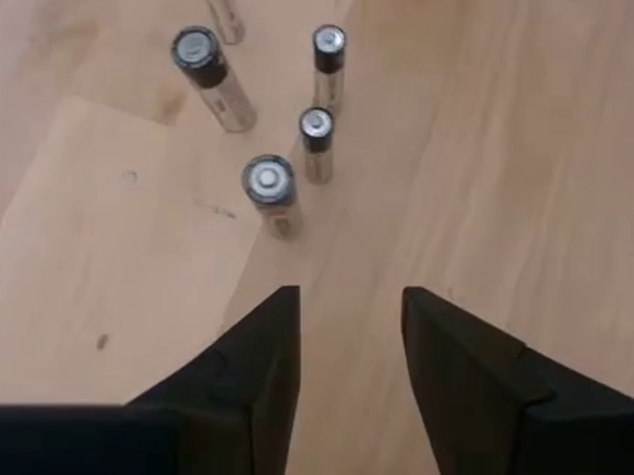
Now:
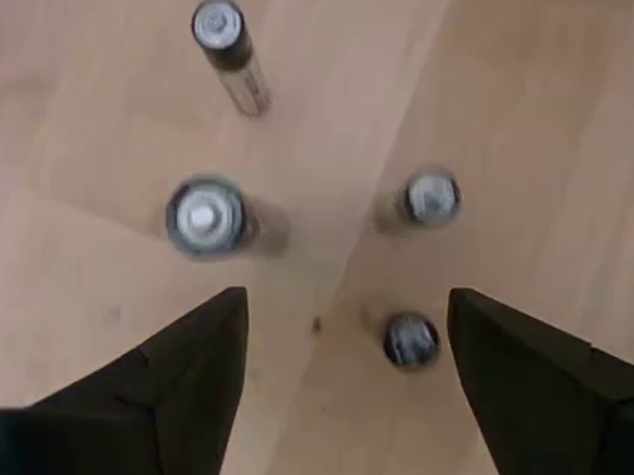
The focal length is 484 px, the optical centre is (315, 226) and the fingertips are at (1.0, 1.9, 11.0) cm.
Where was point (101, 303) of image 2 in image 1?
[122, 168]
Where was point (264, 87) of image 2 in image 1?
[240, 18]
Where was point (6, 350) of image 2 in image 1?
[52, 207]
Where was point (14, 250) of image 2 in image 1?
[61, 137]
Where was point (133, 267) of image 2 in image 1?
[144, 144]
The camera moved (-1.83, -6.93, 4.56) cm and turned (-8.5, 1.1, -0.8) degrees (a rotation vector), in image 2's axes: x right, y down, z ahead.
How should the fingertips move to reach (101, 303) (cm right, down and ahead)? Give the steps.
Same point in image 1: (122, 168)
Lens distortion: small
Corrected for the turn = (122, 168) rotated by (8.5, -1.1, 0.8) degrees = (106, 90)
Shift in y = 90 - 303 = -213 px
Pixels from centre = 90 - 226 = -136 px
Depth = (focal length × move down - pixels from centre × move ahead) / shift = (484 × (-6.93) - (-136) × 4.56) / (-213) = (-3354.12 - (-620.16)) / (-213) = -2733.96 / (-213) = 12.8 cm
Right of the camera = (x - centre x) × depth / focal length = (101 - 315) × 12.8 / 484 = -5.7 cm
Down from the camera = (y - centre y) × depth / focal length = (303 - 226) × 12.8 / 484 = 2.0 cm
Offset = (right, down, depth) - fingertips = (-5.7, 2.0, 12.8) - (1.0, 1.9, 11.0) = (-6.7, 0.1, 1.8) cm
Between the fingers? no
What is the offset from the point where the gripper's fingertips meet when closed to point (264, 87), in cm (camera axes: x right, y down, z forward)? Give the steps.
Same point in image 1: (240, 18)
Lens distortion: small
Corrected for the turn = (240, 18) rotated by (8.5, -1.1, 0.8) degrees = (228, -76)
Shift in y = -76 - 87 = -163 px
Pixels from centre = -76 - 226 = -302 px
Depth = (focal length × move down - pixels from centre × move ahead) / shift = (484 × (-6.93) - (-302) × 4.56) / (-163) = (-3354.12 - (-1377.12)) / (-163) = -1977 / (-163) = 12.1 cm
Right of the camera = (x - centre x) × depth / focal length = (264 - 315) × 12.1 / 484 = -1.3 cm
Down from the camera = (y - centre y) × depth / focal length = (87 - 226) × 12.1 / 484 = -3.5 cm
Offset = (right, down, depth) - fingertips = (-1.3, -3.5, 12.1) - (1.0, 1.9, 11.0) = (-2.3, -5.4, 1.1) cm
Between the fingers? no
